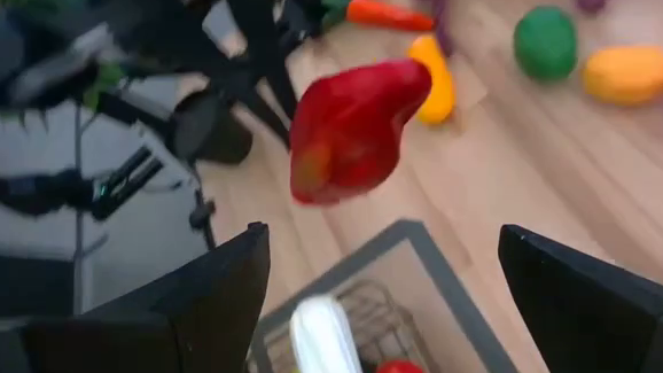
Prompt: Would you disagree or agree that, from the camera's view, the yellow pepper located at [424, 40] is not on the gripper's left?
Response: agree

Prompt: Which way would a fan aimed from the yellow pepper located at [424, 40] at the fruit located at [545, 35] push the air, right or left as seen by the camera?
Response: right

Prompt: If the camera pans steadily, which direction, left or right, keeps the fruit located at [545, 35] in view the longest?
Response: right

